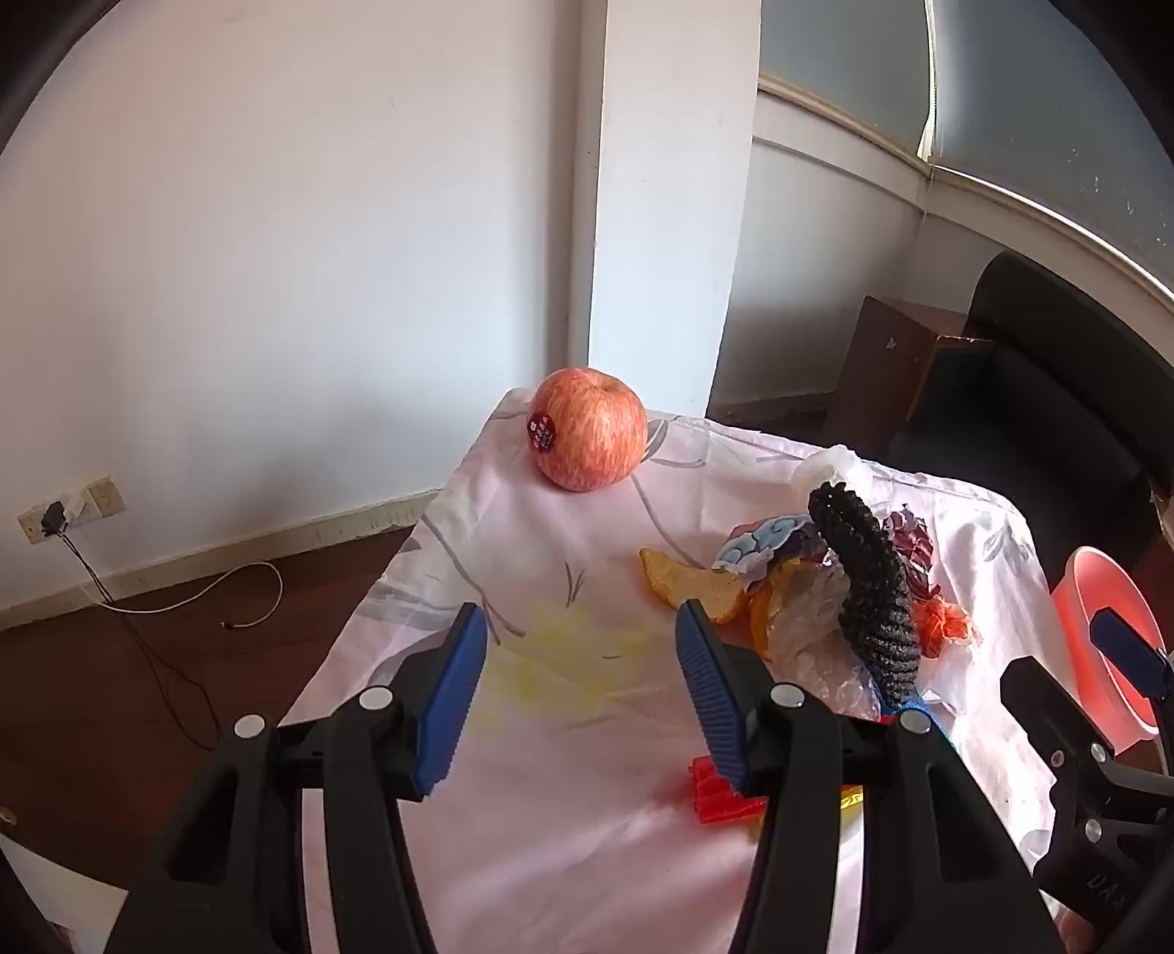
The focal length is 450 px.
1. Let's figure out how wide the red apple at [588, 425] is.
3.0 inches
2. Of the red apple at [588, 425] and the pale flowered cloth at [560, 836], which is a longer way from the camera?
the red apple
